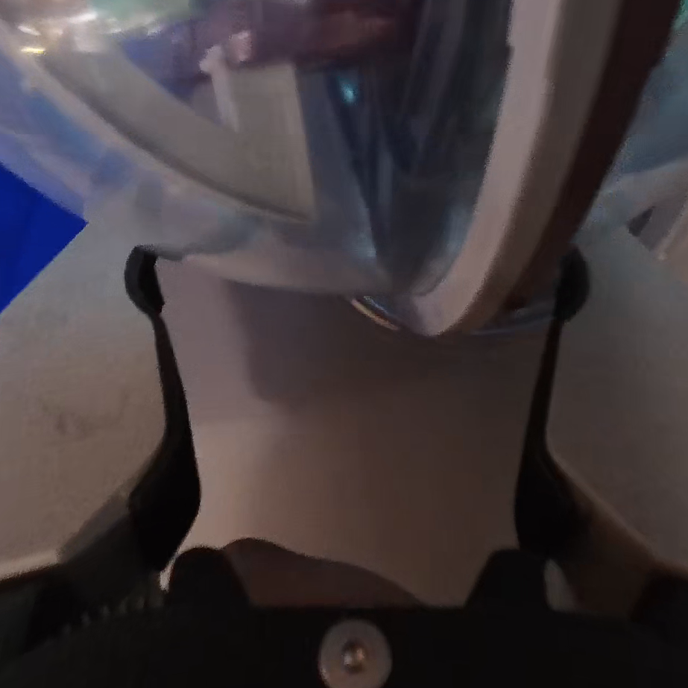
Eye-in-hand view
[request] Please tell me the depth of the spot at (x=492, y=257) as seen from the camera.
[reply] Around 2.6 inches.
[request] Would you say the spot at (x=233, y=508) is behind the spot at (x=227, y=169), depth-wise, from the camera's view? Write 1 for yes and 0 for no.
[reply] 1
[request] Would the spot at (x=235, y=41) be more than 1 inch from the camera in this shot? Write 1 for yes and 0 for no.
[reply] 1
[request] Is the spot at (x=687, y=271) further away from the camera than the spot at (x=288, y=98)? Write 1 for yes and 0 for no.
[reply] 1
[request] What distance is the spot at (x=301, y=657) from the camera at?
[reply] Around 2.2 inches.
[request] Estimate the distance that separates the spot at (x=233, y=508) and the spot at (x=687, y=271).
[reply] Around 5.6 inches.
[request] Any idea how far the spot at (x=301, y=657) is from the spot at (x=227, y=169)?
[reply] Around 1.8 inches.
